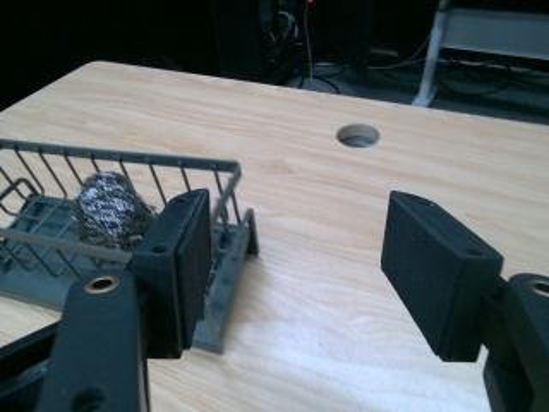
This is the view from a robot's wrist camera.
Nearer to camera: the spot at pixel (333, 287), or the spot at pixel (314, 59)?
the spot at pixel (333, 287)
From the camera, how far is the spot at pixel (467, 71) (millimeters)?
1853 mm
How far does the spot at pixel (122, 294) lie from the point of view of this shot (millimeters)?
64 mm
depth from camera for the spot at pixel (402, 175)
(in millimeters)
381 mm
Distance, the spot at pixel (402, 175) to the spot at pixel (67, 40) (millimeters)?
1281 mm
Estimate how far from the lens the spot at pixel (67, 40) is. (in millimeters)
1218 mm
Camera distance of the spot at pixel (349, 153) (millimeters)?
417 mm
I need the actual distance from the spot at pixel (349, 153) to the spot at pixel (314, 59), not the on-screen one. (in millimeters)
1761 mm
